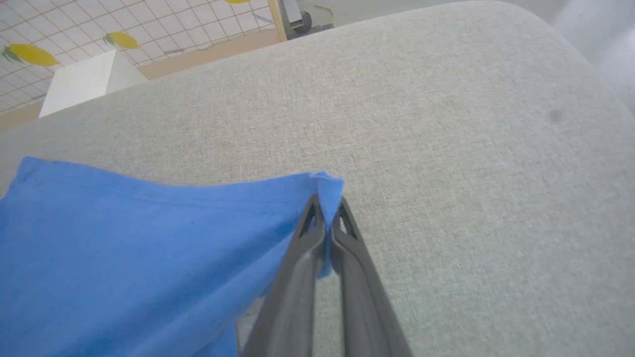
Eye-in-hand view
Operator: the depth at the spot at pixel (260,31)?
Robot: 28.6 inches
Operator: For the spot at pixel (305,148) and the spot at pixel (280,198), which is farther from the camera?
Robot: The spot at pixel (305,148)
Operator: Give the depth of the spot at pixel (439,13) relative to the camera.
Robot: 10.4 inches
